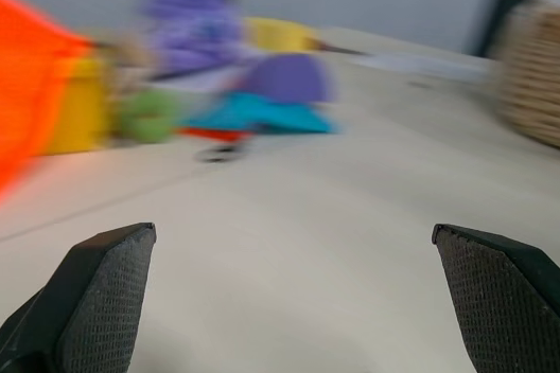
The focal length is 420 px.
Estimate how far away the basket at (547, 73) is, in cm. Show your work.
Actual size ~ 11.4 cm
Endpoints: (547, 11), (547, 143)
Size in the image = 143 - 11 = 132 px
Depth = focal length * actual size / size in the image = 420 * 11.4 / 132 = 36.3 cm
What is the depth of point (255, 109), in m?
0.359
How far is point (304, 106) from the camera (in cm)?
37.7
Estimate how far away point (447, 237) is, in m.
0.099
